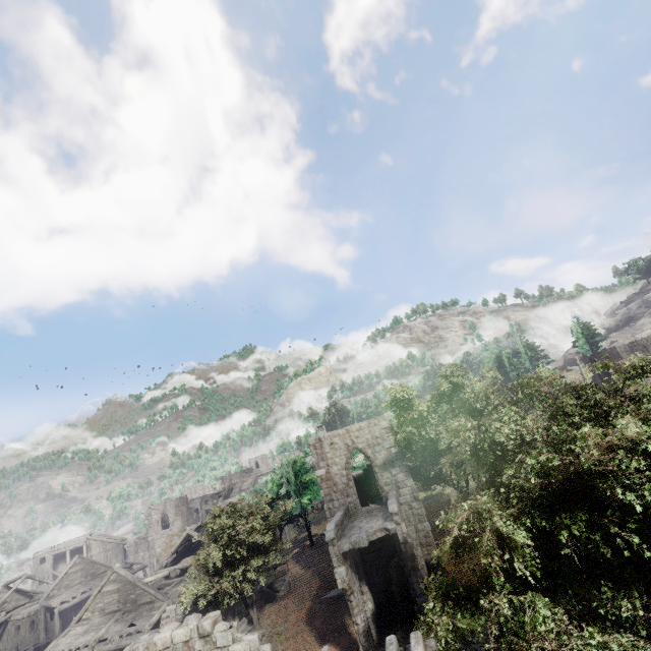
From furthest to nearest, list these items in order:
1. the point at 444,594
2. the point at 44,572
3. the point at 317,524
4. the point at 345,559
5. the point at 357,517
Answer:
the point at 44,572, the point at 317,524, the point at 357,517, the point at 345,559, the point at 444,594

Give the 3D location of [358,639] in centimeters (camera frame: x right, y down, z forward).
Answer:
(153, 1449, 1503)

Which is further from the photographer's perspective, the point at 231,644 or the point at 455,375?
the point at 455,375

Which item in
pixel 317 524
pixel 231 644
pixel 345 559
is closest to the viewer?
pixel 231 644

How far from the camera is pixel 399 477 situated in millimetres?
21016

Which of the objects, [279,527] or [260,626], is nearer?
[260,626]

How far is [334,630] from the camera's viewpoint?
61.0ft

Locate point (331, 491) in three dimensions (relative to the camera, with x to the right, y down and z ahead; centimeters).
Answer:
(37, 1102, 2156)

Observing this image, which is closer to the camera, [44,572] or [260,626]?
[260,626]

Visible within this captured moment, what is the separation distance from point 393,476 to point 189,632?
13.5 m

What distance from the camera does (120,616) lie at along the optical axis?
24.6 m

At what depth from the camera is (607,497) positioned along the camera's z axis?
7.16 meters

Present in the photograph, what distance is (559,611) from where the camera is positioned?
25.3 ft

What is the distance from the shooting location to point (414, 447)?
2005 centimetres

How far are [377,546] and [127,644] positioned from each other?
1857 centimetres

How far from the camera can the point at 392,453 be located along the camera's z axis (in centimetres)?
2156

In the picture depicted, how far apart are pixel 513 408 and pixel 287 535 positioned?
44702mm

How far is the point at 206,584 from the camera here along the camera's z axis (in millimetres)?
19516

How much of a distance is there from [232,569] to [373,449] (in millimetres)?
11515

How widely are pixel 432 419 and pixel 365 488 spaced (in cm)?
981

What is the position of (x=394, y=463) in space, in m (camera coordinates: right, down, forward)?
(4.50, 9.04, 21.34)

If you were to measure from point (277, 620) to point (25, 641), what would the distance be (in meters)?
34.3

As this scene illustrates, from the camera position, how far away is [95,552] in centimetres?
5738
